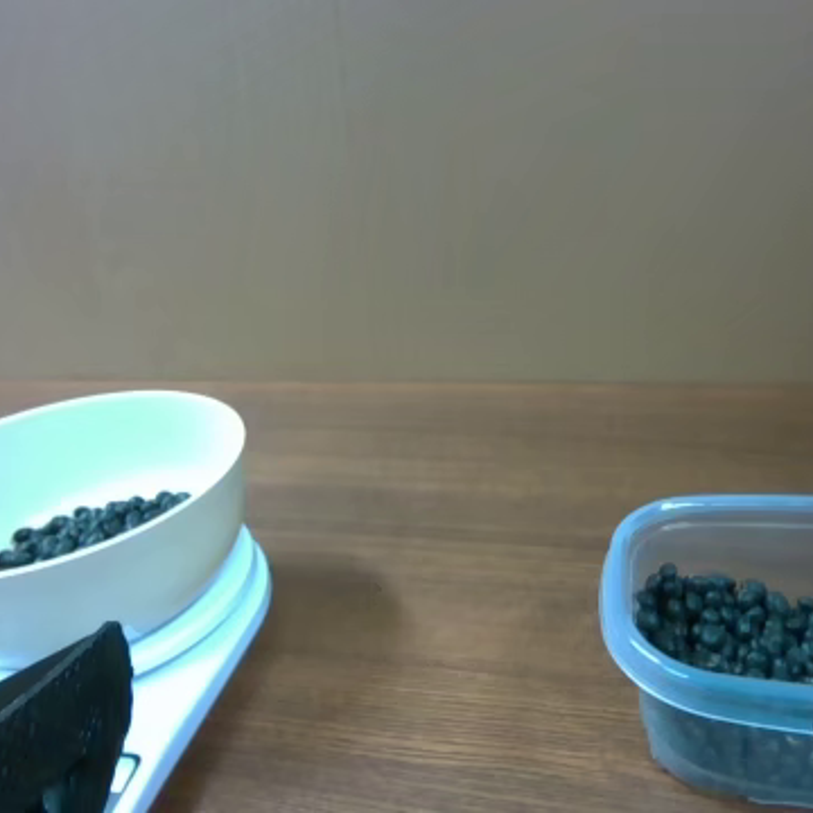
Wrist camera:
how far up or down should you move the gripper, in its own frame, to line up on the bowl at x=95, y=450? The gripper should go 0.121 m down.
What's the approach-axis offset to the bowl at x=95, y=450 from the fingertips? 0.287 m forward.
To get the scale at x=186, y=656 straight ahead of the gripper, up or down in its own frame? Go down.
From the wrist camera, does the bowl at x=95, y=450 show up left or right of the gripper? Hmm, left.
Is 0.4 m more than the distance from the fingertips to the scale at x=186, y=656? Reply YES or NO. YES
